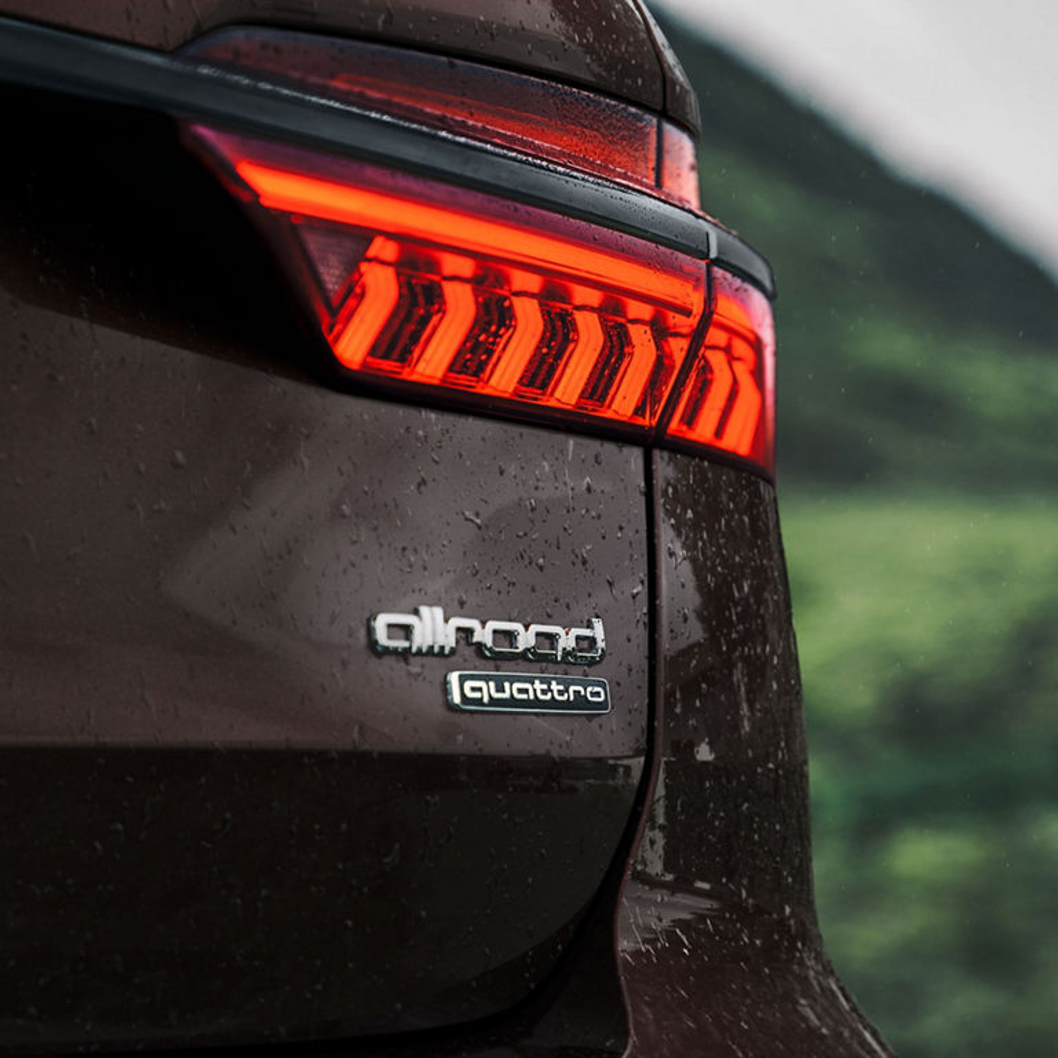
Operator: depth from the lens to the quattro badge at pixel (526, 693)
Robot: 1.65 m.
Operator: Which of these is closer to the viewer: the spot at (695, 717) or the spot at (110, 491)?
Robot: The spot at (110, 491).
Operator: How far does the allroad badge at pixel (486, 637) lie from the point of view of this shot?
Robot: 1.64 m.
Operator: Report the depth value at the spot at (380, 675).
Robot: 1.60 m.
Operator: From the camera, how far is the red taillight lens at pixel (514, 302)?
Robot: 1.64 m.
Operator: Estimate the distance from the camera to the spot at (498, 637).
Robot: 1.65 m.
